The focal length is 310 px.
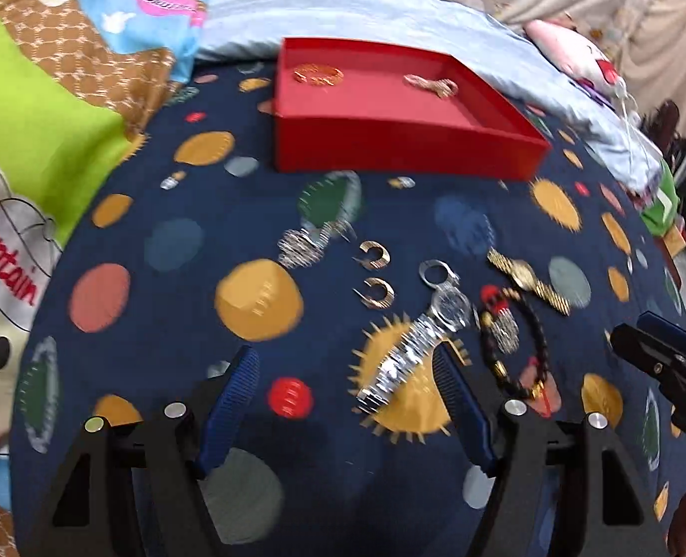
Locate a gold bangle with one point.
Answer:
(318, 74)

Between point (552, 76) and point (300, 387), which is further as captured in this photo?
point (552, 76)

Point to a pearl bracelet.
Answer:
(431, 84)

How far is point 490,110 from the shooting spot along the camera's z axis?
284 millimetres

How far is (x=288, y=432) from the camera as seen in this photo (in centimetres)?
12.7

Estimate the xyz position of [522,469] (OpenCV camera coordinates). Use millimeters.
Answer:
(40, 43, 50)

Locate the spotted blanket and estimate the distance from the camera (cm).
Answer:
(169,331), 14.3 cm

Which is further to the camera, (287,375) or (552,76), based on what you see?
(552,76)

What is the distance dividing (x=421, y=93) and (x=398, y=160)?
0.190 m

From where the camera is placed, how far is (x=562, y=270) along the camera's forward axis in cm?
20.1

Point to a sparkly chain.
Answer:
(304,243)

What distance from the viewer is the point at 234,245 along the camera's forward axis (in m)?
0.177

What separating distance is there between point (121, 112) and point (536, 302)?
1.316ft

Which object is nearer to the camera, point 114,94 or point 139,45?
point 114,94

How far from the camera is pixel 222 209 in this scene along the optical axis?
19.0 centimetres

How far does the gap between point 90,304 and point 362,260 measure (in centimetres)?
17.4

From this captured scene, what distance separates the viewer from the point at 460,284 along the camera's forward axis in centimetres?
18.2

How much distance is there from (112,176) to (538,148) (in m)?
0.380

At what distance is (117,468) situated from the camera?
55 mm

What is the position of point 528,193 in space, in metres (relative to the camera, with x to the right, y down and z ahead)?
(0.177, -0.080, 0.245)

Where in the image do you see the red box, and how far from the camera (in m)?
[409, 141], 0.203 m

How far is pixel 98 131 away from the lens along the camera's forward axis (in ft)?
0.603
